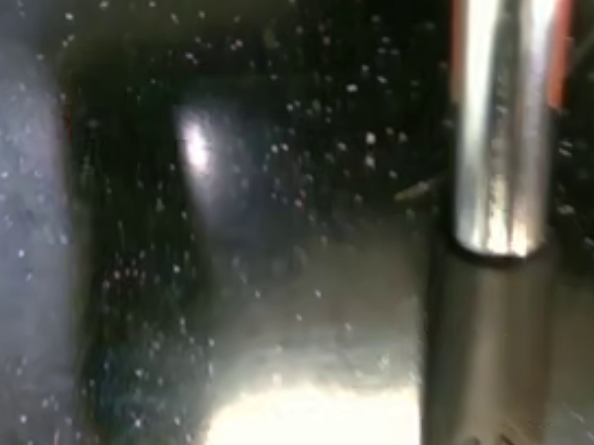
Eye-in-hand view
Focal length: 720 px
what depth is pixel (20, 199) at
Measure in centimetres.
10 centimetres.
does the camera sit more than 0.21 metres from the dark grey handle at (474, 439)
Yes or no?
No.
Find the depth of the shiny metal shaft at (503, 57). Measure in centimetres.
The shiny metal shaft at (503, 57) sits about 8 centimetres away.
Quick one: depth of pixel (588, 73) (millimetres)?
It's roughly 83 millimetres from the lens.
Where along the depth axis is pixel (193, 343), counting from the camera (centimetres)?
It's about 11 centimetres away.
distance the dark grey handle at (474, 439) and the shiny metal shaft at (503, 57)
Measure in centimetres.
Straight line: 5 centimetres.
